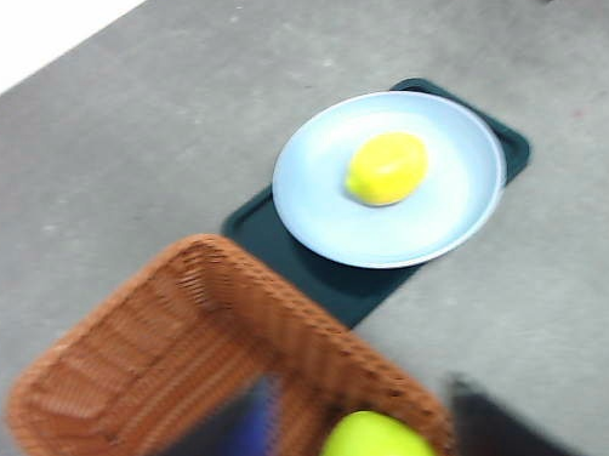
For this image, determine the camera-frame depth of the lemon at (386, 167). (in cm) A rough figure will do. About 46 cm from the camera.
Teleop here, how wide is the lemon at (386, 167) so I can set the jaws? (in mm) It's about 58 mm across.
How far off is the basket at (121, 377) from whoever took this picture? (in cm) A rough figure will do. I'd say 43 cm.
